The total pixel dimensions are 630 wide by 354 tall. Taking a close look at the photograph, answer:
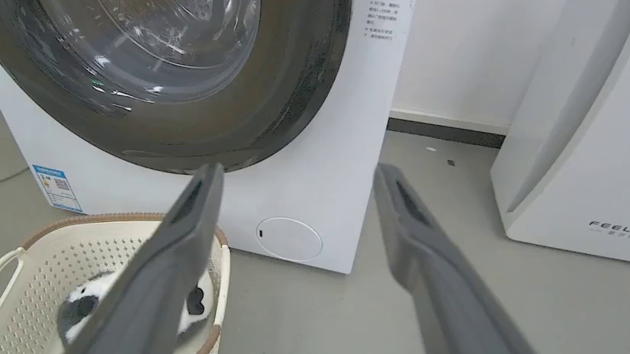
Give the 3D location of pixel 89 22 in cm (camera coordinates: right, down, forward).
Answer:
(-31.1, -21.3, 48.0)

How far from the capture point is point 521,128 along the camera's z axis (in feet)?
2.518

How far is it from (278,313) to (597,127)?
57.5cm

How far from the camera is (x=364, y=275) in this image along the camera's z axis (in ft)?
2.330

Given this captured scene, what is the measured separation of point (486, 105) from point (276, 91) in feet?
2.350

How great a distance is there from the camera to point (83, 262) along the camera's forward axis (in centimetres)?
58.8

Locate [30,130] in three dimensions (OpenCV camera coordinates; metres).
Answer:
(-0.475, -0.076, 0.586)

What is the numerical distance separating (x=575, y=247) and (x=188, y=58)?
31.01 inches

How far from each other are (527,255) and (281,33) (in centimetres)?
67.2

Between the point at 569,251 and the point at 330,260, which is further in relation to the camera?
the point at 569,251

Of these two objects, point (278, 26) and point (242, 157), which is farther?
point (242, 157)

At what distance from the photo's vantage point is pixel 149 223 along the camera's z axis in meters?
0.571

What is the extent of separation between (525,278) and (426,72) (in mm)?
502

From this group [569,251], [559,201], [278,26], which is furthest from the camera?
[569,251]

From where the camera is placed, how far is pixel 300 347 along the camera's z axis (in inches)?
23.66

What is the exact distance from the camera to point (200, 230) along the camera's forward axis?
0.088 meters

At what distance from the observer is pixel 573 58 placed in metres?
0.599

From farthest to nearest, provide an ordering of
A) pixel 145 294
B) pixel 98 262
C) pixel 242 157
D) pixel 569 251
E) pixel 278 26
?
pixel 569 251 > pixel 98 262 > pixel 242 157 > pixel 278 26 > pixel 145 294

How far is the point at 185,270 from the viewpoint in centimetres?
8.2

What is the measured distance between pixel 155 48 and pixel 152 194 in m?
0.255

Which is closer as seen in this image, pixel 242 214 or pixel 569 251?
pixel 242 214

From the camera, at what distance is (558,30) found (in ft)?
2.144

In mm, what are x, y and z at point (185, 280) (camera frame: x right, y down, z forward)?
(-29, 23, 82)
